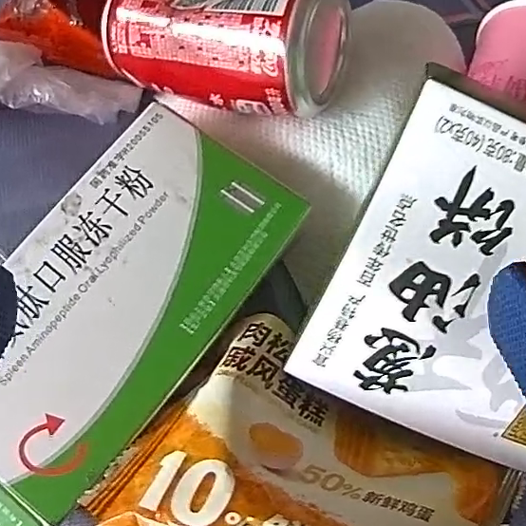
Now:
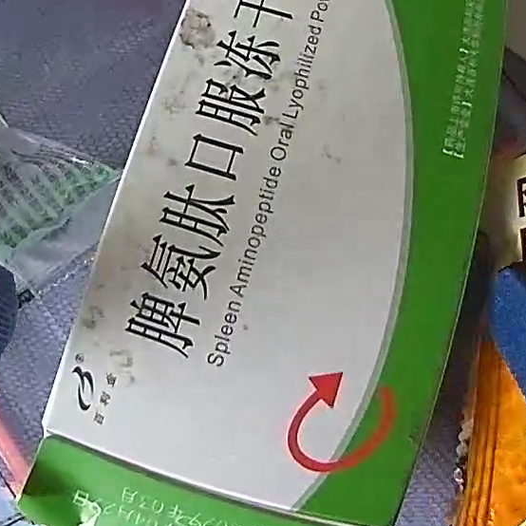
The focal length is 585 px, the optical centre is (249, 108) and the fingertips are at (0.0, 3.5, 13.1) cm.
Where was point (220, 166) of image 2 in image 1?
[50, 282]
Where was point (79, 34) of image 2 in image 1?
[29, 181]
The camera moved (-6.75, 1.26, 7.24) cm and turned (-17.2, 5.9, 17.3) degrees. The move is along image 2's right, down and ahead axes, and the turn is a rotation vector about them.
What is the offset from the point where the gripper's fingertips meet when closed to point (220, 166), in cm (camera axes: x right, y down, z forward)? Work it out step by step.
Same point in image 1: (50, 282)
Lens distortion: too large to triangulate
Depth ~ 11.4 cm
Right of the camera = (x - centre x) * depth / focal length = (220 - 249) * 11.4 / 585 = -0.6 cm
Down from the camera = (y - centre y) * depth / focal length = (166 - 108) * 11.4 / 585 = 1.1 cm
Offset = (right, down, depth) - fingertips = (-0.6, 1.1, 11.4) - (0.0, 3.5, 13.1) = (-0.6, -2.4, -1.7) cm
If I closed now, would that point be between the fingertips? no
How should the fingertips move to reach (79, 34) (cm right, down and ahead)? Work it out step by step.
Same point in image 1: (29, 181)
Lens distortion: noticeable, but triangulation still works here
Corrected for the turn = (29, 181) rotated by (17.2, -5.9, -17.3) degrees = (-33, 80)
Disparity in x = -33 - 79 = -112 px
Pixels from centre = -33 - 249 = -282 px
Depth = (focal length * move right - pixels from centre * move ahead) / disparity = (585 * (-6.75) - (-282) * 7.24) / (-112) = (-3948.75 - (-2041.68)) / (-112) = -1907.07 / (-112) = 17.0 cm
Right of the camera ~ -5.2 cm
Down from the camera ~ -2.2 cm
Offset = (right, down, depth) - fingertips = (-5.2, -2.2, 17.0) - (0.0, 3.5, 13.1) = (-5.2, -5.7, 3.9) cm
If I closed now, would that point be between the fingertips? no
